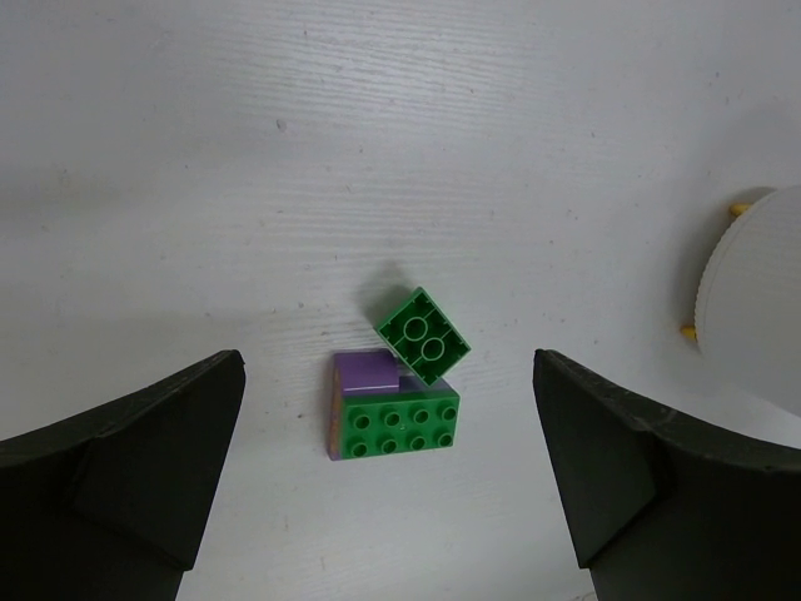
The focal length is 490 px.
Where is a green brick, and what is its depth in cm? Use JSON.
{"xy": [418, 331], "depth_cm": 25.2}
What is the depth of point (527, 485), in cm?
34.5
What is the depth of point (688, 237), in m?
0.33
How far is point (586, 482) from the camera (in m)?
0.11
